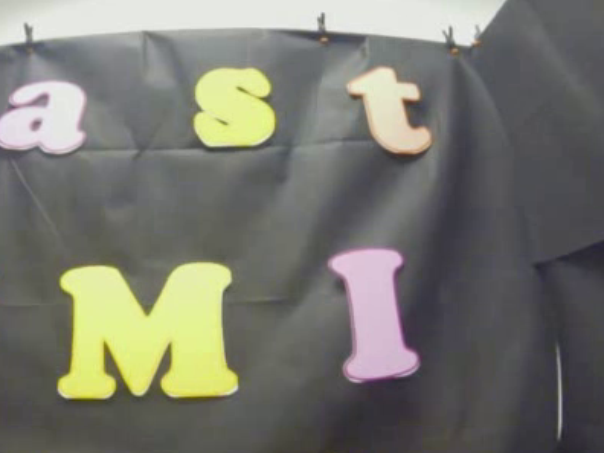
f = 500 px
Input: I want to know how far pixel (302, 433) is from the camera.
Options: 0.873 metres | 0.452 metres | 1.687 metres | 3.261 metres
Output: 0.873 metres
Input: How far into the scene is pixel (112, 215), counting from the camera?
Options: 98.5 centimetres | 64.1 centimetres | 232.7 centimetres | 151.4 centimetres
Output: 98.5 centimetres
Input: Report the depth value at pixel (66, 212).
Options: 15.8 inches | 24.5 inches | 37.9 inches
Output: 37.9 inches
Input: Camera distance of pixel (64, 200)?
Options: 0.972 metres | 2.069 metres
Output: 0.972 metres
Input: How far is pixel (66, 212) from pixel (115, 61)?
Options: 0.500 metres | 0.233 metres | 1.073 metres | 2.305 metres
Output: 0.500 metres
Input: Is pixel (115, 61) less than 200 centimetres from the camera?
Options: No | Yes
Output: Yes
